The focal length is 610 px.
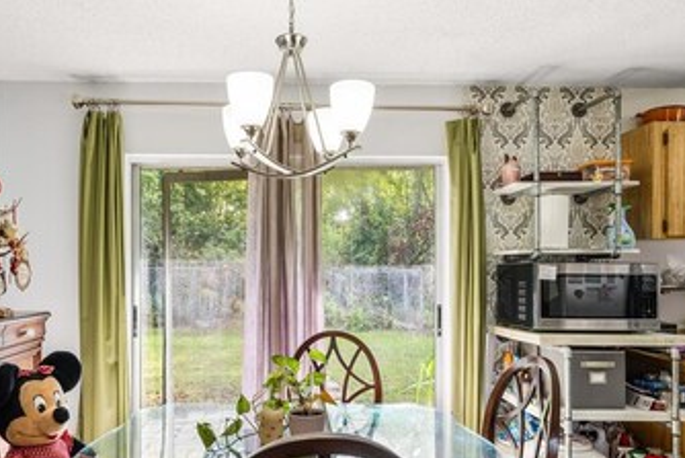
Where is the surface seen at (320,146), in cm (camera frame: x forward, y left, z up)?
(213, 8, 27)

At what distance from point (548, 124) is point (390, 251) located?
3.78ft

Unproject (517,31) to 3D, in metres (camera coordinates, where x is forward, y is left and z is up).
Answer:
(2.98, -0.77, 0.86)

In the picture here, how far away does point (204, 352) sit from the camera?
354 centimetres

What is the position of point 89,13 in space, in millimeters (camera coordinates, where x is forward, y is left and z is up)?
(2623, 1071, 891)

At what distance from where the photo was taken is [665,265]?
147 inches

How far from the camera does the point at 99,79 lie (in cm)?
345

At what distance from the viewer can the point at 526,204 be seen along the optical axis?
12.1ft

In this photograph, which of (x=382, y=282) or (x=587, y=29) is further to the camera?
(x=382, y=282)

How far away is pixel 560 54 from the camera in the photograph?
3.28 metres

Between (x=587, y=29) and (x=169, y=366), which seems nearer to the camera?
(x=587, y=29)

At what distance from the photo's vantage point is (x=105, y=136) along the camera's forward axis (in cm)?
341

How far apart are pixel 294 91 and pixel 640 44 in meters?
1.72

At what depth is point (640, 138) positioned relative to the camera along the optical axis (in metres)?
3.59

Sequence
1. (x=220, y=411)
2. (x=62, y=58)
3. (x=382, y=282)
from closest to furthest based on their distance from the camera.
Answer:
(x=220, y=411) < (x=62, y=58) < (x=382, y=282)

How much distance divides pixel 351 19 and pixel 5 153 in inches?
82.2

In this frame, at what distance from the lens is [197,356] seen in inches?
139

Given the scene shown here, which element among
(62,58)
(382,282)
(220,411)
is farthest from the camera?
(382,282)

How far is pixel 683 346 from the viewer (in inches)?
118

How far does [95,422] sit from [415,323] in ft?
6.34

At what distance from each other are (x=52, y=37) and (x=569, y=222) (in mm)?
2838

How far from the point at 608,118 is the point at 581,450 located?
1.94 m
